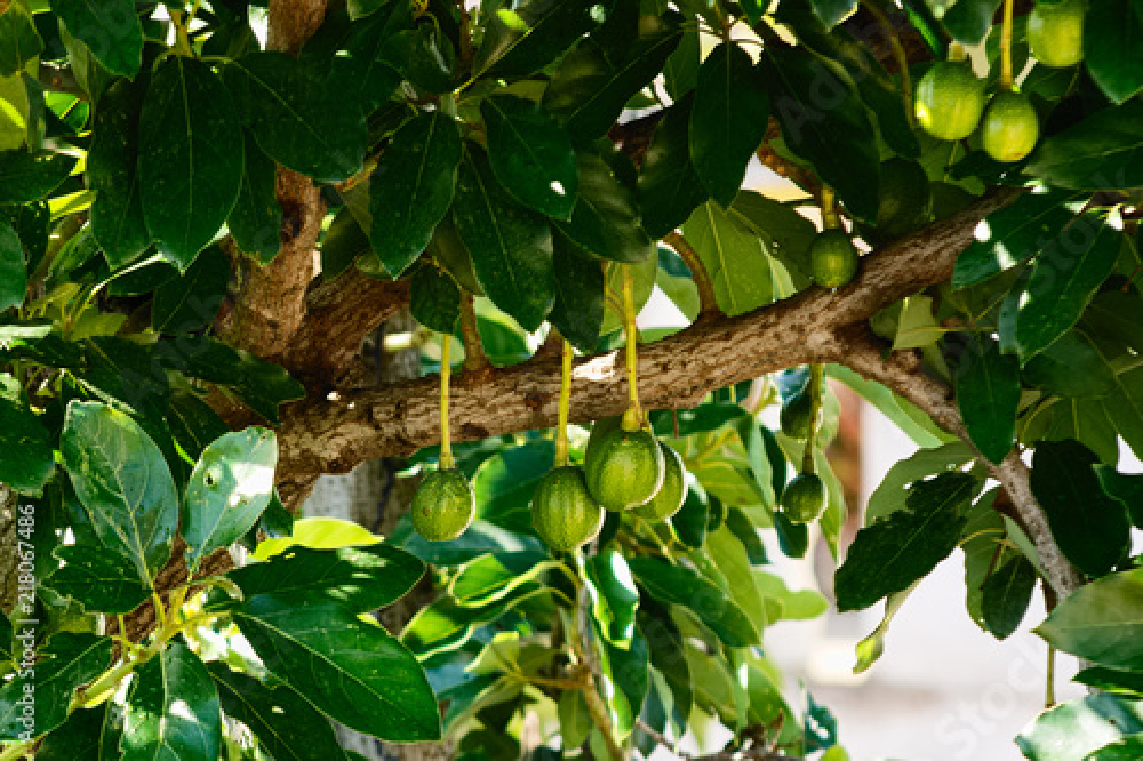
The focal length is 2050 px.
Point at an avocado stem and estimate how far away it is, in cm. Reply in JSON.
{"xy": [632, 355], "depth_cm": 130.0}
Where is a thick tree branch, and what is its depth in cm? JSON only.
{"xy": [602, 375], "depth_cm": 138.5}
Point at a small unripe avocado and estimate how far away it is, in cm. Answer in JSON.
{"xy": [442, 506], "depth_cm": 134.2}
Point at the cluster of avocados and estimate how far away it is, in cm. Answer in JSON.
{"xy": [609, 483], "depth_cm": 128.7}
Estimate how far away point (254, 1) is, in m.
1.379
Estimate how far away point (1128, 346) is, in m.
1.332
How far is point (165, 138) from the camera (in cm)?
120.1
